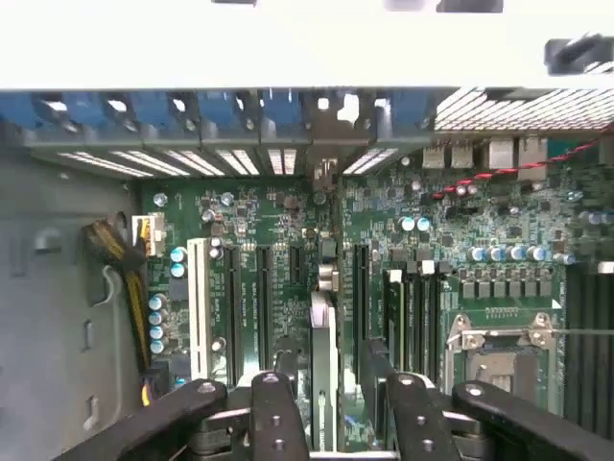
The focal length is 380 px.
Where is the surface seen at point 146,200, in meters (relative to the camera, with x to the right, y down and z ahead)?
(-0.100, -0.022, 0.236)

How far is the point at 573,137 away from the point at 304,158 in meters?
0.171

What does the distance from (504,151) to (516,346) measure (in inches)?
5.09

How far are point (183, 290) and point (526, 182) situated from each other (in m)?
0.225

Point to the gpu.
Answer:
[324, 346]

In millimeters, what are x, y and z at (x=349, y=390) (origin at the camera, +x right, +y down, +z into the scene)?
(29, 101, 246)

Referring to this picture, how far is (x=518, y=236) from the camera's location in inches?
9.77

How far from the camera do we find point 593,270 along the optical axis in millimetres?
237

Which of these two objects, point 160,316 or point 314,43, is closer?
point 314,43

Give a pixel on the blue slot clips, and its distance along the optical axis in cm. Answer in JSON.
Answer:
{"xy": [230, 110], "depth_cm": 12.0}

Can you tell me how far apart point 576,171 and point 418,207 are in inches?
4.33

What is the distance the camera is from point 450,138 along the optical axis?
0.219m

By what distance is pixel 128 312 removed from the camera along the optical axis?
0.223m

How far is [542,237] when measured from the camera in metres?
0.249

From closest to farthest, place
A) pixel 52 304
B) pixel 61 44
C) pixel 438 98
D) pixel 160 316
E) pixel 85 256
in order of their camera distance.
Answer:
1. pixel 61 44
2. pixel 438 98
3. pixel 52 304
4. pixel 85 256
5. pixel 160 316

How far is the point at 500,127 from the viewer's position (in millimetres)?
199

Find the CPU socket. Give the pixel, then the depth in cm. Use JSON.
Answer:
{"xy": [504, 355], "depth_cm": 24.9}

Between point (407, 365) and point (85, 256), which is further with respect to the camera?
point (407, 365)

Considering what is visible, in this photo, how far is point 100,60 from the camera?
0.286ft

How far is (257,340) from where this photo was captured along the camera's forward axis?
0.795ft
